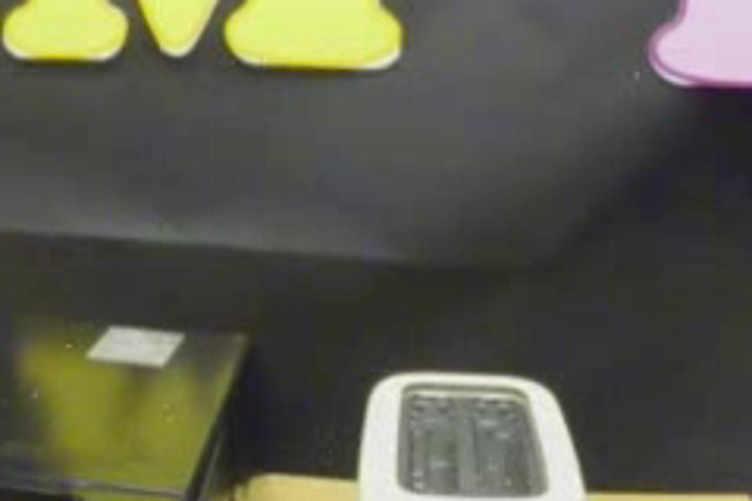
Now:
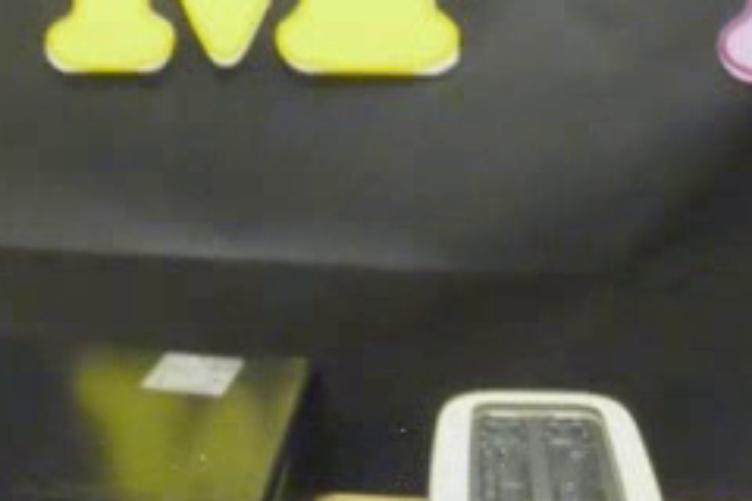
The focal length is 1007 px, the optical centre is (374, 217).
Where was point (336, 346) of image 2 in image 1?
[273, 326]
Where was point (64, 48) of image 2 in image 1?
[20, 35]
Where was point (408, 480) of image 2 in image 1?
[341, 459]
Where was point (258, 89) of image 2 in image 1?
[206, 79]
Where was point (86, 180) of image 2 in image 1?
[36, 163]
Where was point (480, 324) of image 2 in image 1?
[412, 310]
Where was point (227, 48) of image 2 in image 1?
[177, 39]
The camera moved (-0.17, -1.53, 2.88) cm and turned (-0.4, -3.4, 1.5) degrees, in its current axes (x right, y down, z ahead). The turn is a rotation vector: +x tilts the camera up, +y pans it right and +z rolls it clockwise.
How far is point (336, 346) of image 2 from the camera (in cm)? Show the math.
Match in image 1: (273, 326)
Lens distortion: too large to triangulate
Depth by eye ≈ 82.9 cm
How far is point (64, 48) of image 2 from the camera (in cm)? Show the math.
Match in image 1: (20, 35)
Lens distortion: too large to triangulate
Depth by eye ≈ 83.1 cm
